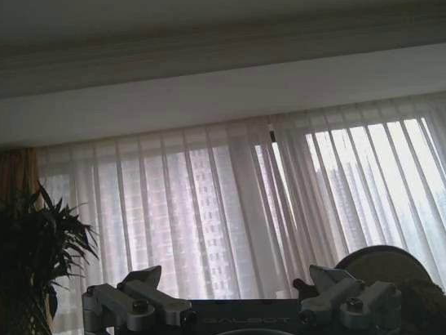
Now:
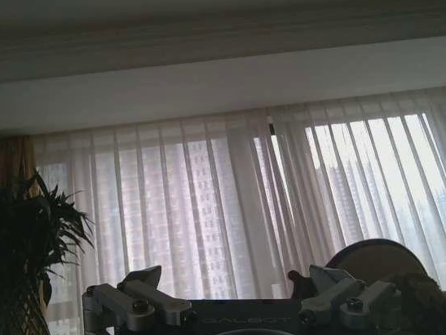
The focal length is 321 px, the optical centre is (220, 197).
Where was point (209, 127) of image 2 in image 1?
[211, 135]
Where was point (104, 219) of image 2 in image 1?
[106, 226]
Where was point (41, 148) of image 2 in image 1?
[43, 160]
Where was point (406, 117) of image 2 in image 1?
[405, 121]
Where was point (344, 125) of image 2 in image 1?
[344, 131]
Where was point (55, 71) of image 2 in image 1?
[57, 85]
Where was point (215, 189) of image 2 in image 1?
[217, 195]
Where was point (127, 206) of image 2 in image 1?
[129, 213]
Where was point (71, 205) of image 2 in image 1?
[75, 217]
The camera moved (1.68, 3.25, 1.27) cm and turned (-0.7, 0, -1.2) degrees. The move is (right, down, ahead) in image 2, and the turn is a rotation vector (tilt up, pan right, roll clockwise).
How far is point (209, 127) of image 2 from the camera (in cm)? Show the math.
Same point in image 1: (211, 135)
Lens distortion: small
Corrected for the turn = (211, 135) rotated by (0.7, 0, 1.2) degrees = (212, 131)
Parallax in y = 131 - 127 = 4 px, too small to triangulate
Depth: about 271.5 cm
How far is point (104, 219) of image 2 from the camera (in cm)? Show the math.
Same point in image 1: (106, 226)
Lens distortion: small
Corrected for the turn = (106, 226) rotated by (0.7, 0, 1.2) degrees = (106, 220)
Parallax in x = 106 - 104 = 2 px, too small to triangulate
Depth: about 248.8 cm
